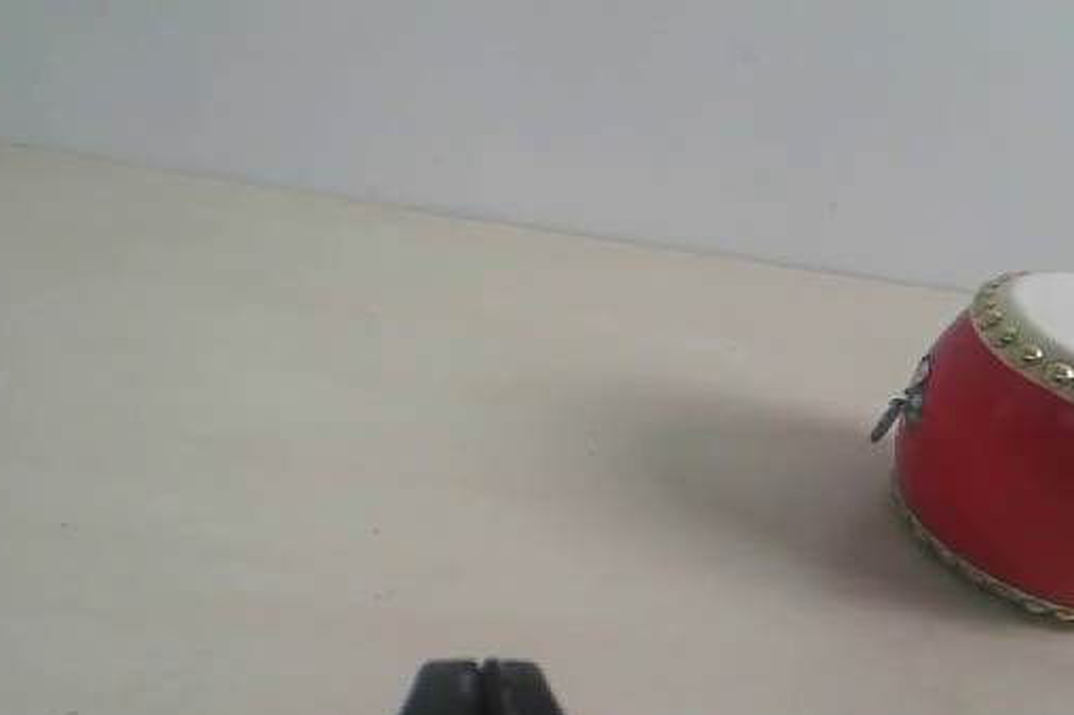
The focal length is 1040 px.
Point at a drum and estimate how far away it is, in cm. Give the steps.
Position in the image: (1043, 454)
Edge pixels: (1013, 275), (1013, 604)
Span in the image = 604 − 275 = 329 px
Physical span ≈ 13.6 cm
Distance = focal length × physical span / span in the image = 1040 × 13.6 / 329 = 43.0 cm
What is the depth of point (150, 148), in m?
0.662
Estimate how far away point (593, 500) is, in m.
0.451
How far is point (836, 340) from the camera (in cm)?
61.6
